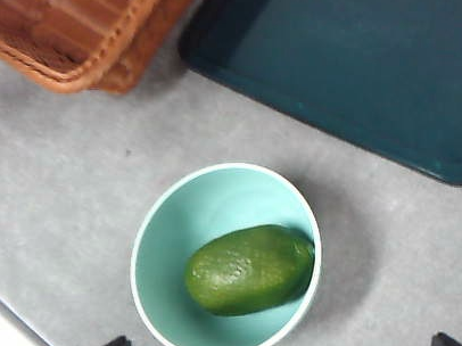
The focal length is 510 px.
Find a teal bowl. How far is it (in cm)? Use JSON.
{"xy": [224, 198], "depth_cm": 34.7}
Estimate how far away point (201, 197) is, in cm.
34.1
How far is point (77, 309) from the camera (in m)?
0.386
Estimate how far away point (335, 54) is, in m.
0.380
